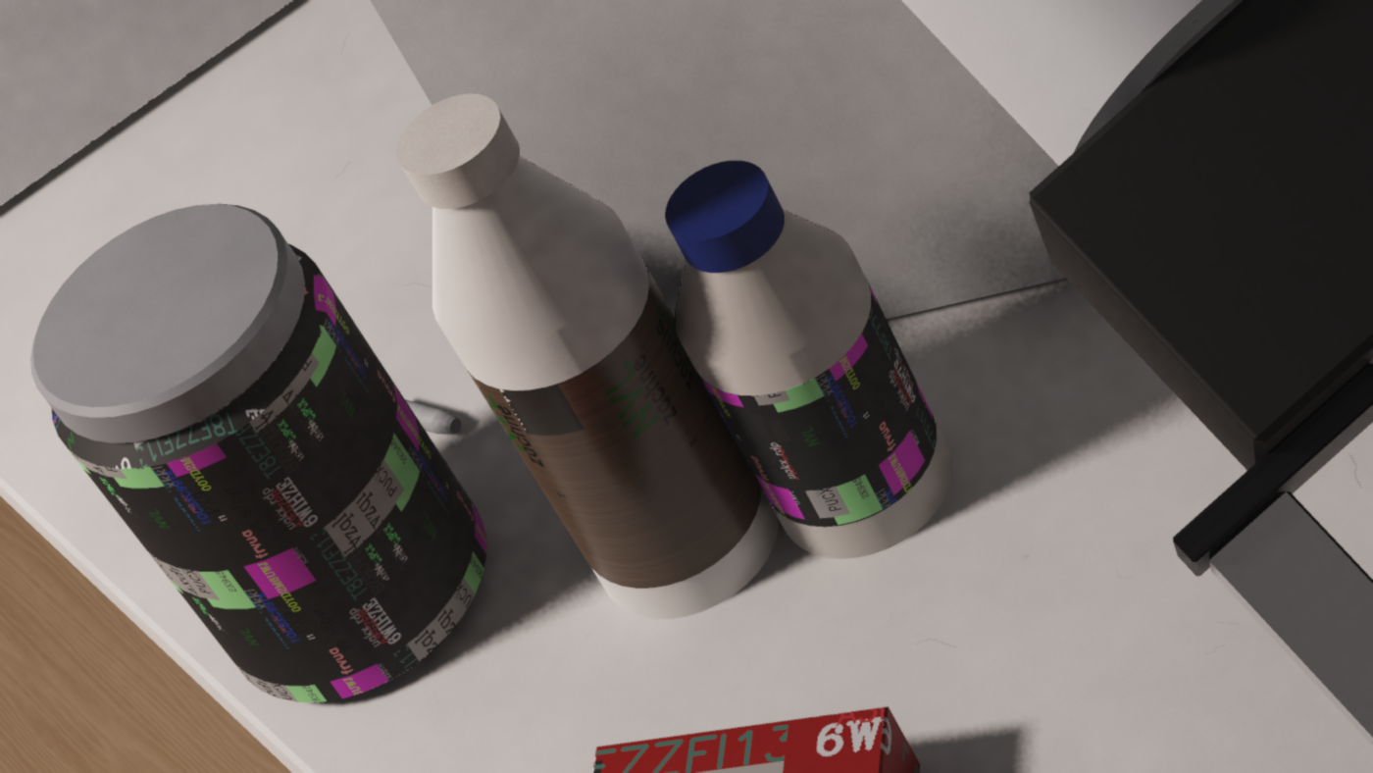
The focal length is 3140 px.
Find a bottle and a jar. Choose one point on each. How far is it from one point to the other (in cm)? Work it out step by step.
Bottle: at (803, 367), depth ~ 85.9 cm
Jar: at (259, 451), depth ~ 87.6 cm
Difference in the image plane ~ 15.3 cm
Depth difference = 87.6 - 85.9 = 1.7 cm
Straight-line distance = sqrt(difference in the image plane**2 + depth difference**2) = sqrt(15.3**2 + 1.7**2) = 15.4 cm
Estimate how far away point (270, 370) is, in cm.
87.4
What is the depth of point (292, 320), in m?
0.878
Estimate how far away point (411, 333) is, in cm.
105.8
